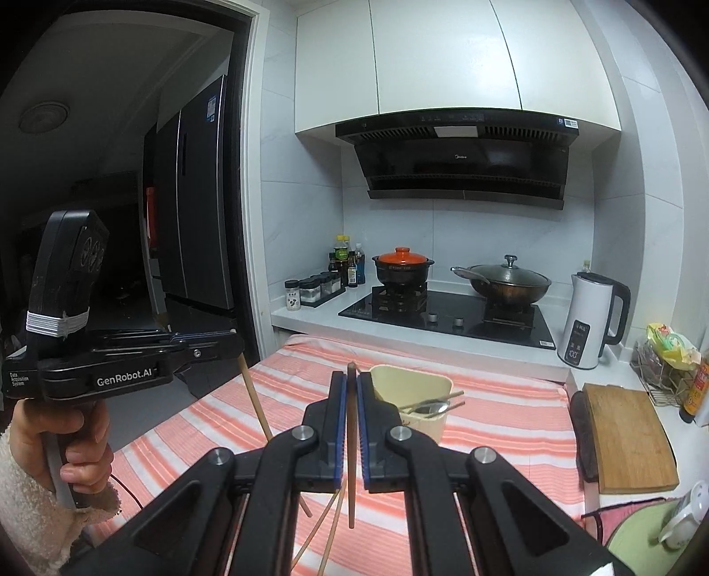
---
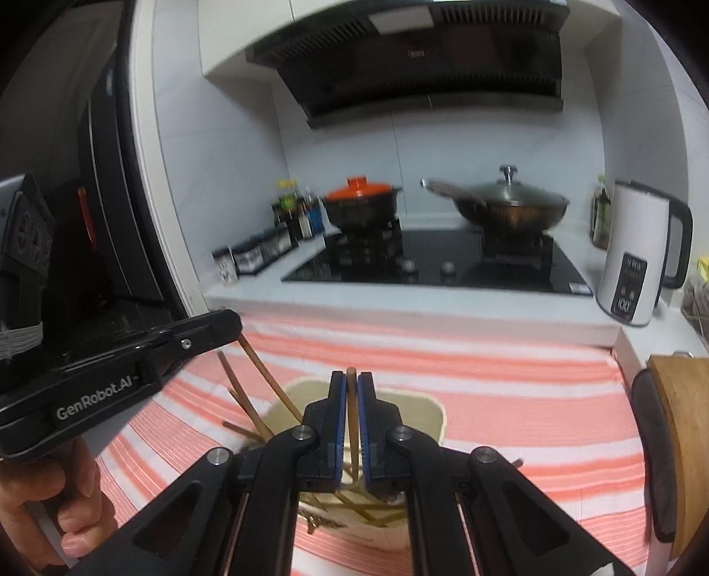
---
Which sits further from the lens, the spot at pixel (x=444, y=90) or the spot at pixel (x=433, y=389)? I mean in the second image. Between the spot at pixel (x=433, y=389) and the spot at pixel (x=444, y=90), the greater distance from the camera belongs to the spot at pixel (x=444, y=90).
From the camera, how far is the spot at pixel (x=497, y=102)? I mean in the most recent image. The spot at pixel (x=497, y=102) has a depth from the camera of 60.5 centimetres.
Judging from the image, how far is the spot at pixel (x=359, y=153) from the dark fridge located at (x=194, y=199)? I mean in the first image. The segment joining the spot at pixel (x=359, y=153) and the dark fridge located at (x=194, y=199) has a length of 76.2 centimetres.
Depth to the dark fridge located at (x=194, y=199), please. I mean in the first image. In camera coordinates, the dark fridge located at (x=194, y=199) has a depth of 101.9 centimetres.
